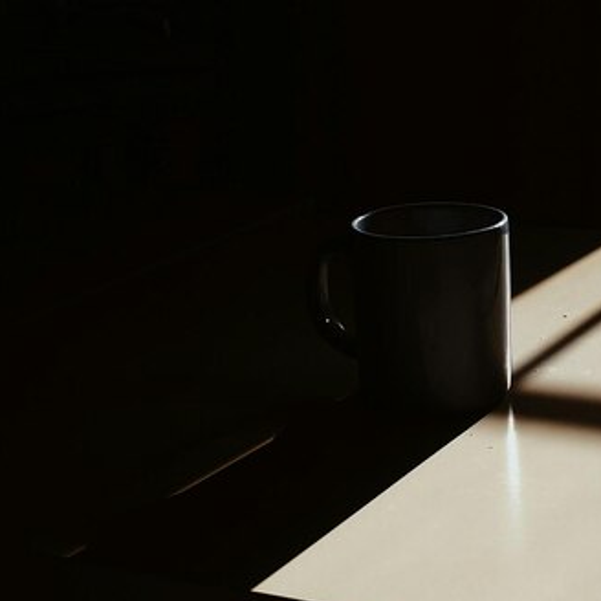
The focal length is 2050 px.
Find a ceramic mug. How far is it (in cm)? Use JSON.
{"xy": [426, 305], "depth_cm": 102.5}
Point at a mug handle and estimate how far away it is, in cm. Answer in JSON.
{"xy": [325, 297], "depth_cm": 107.8}
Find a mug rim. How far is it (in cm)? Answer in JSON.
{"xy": [431, 235], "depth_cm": 106.6}
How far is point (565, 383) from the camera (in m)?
1.098
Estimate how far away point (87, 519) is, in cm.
95.0
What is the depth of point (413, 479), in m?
0.979
